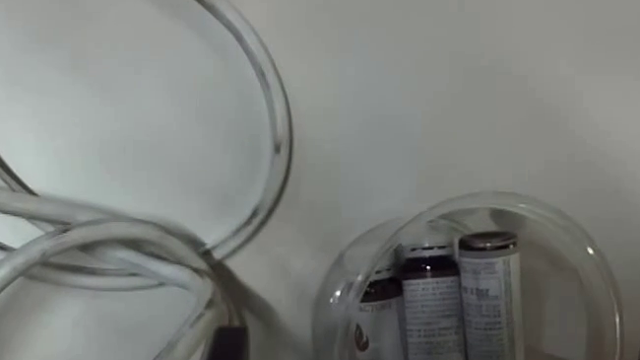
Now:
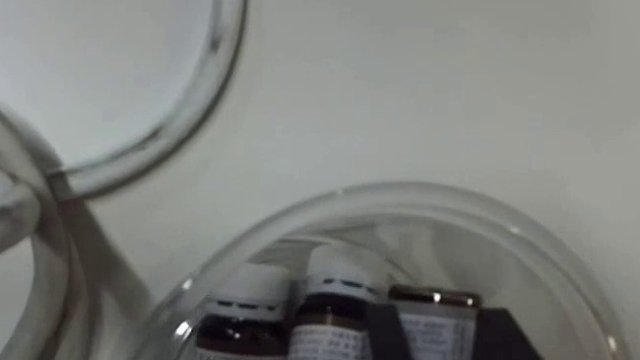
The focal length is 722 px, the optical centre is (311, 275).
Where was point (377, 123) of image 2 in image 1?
[387, 164]
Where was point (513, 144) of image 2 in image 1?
[482, 151]
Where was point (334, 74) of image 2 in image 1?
[353, 141]
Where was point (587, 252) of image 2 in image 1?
[549, 208]
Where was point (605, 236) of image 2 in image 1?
[560, 194]
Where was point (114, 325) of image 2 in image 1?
[255, 329]
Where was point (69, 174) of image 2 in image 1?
[212, 249]
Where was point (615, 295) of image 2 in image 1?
[576, 232]
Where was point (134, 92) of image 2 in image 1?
[235, 189]
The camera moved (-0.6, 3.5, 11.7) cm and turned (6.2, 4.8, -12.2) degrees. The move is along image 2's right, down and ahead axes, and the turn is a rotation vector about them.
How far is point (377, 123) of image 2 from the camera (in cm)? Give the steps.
Match in image 1: (387, 164)
Lens distortion: small
Without the rotation = (387, 164) rotated by (-6.2, -4.8, 12.2) degrees = (339, 255)
Disparity in y = 255 - 123 = 132 px
Pixels from centre = 255 - 275 = -20 px
Depth = (focal length · move down - pixels from centre · move ahead) / disparity = (722 · 3.5 - (-20) · 11.7) / 132 = (2527 - (-234)) / 132 = 2761 / 132 = 20.9 cm
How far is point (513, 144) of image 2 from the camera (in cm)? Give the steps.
Match in image 1: (482, 151)
Lens distortion: small
Without the rotation = (482, 151) rotated by (-6.2, -4.8, 12.2) degrees = (432, 263)
Disparity in y = 263 - 144 = 119 px
Pixels from centre = 263 - 275 = -12 px
Depth = (focal length · move down - pixels from centre · move ahead) / disparity = (722 · 3.5 - (-12) · 11.7) / 119 = (2527 - (-140.4)) / 119 = 2667.4 / 119 = 22.4 cm
